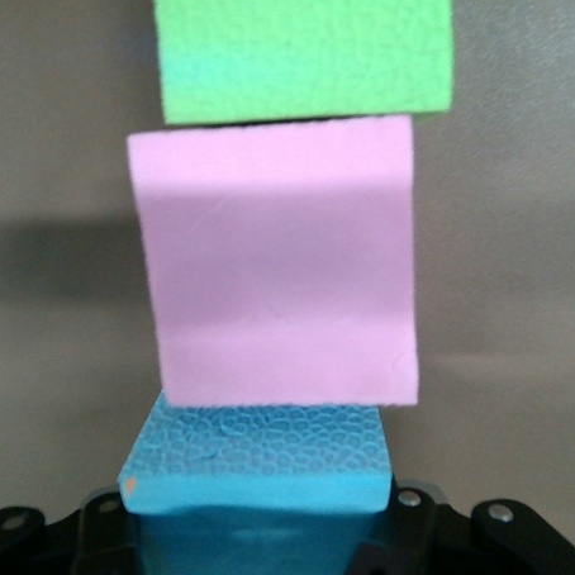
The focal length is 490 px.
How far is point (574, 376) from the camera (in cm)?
16.6
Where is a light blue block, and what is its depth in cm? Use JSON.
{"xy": [257, 464], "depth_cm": 10.5}
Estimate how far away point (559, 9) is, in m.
0.140
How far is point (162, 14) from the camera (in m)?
0.085
